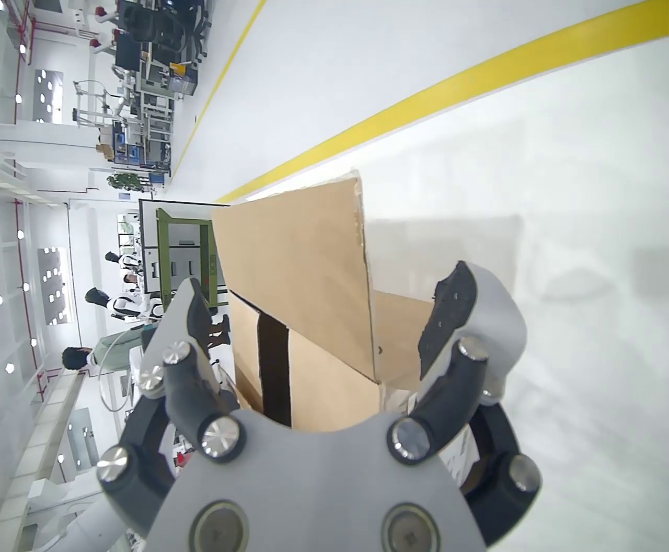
From the lens, the spot at [202, 205] is about 1.90 metres away.
The actual distance between the spot at [372, 114] and the spot at [579, 211] is close to 1.21 metres.
The camera is separated from the spot at [354, 69] by 1.24 metres.
Between the spot at [162, 11] and the spot at [372, 114], the one lying at greater depth is the spot at [162, 11].
The range from the camera to the spot at [373, 110] is 1.16 metres.
